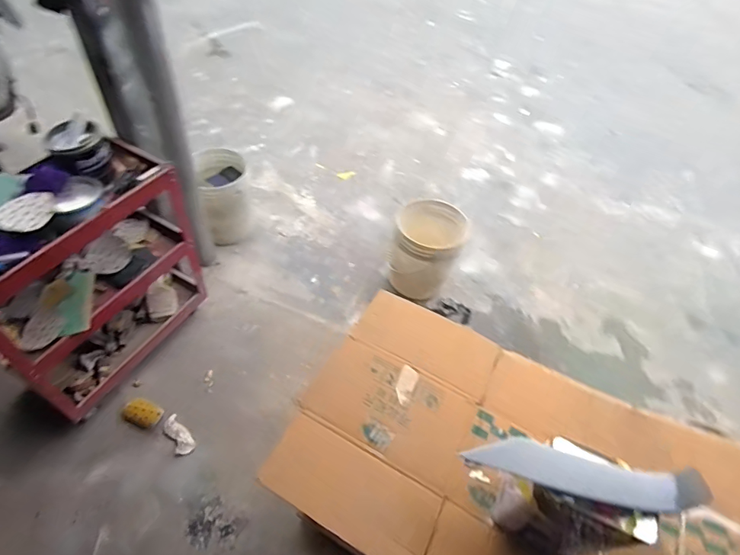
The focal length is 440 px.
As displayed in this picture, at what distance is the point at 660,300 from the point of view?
7.123 ft

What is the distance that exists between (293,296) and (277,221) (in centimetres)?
52.9

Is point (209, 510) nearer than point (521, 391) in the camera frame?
No

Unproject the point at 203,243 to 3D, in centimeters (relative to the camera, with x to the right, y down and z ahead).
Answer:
(-75.2, -15.3, 191.8)

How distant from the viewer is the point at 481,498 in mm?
920

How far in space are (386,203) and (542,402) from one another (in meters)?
1.496

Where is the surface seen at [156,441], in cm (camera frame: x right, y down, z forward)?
(-72.6, 55.5, 143.3)

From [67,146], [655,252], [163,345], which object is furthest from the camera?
[655,252]

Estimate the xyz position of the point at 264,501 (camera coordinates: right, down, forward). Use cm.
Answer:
(-33.4, 70.0, 134.7)

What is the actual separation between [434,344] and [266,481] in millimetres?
513

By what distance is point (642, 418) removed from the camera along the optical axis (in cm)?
105.4

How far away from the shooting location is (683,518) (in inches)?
36.25

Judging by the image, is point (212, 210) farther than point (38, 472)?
Yes

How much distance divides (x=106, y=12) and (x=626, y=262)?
2.403 meters

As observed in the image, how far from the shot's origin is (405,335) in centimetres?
112.8

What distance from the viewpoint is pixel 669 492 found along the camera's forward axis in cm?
68.3

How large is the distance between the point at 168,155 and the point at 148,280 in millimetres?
466

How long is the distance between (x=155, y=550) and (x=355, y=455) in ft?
2.618

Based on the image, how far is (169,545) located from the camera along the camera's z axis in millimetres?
1264

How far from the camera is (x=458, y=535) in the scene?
0.874 metres

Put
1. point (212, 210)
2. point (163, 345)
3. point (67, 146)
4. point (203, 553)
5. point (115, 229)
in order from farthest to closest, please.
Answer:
1. point (212, 210)
2. point (163, 345)
3. point (115, 229)
4. point (203, 553)
5. point (67, 146)

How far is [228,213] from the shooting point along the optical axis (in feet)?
6.302

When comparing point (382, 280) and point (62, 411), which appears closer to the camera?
point (62, 411)
